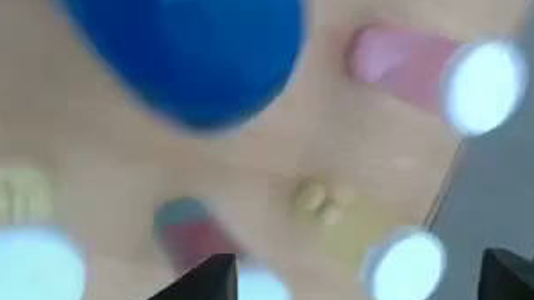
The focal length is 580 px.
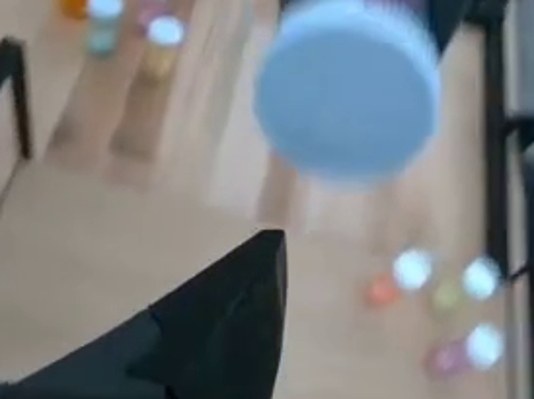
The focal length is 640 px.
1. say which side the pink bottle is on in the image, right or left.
right
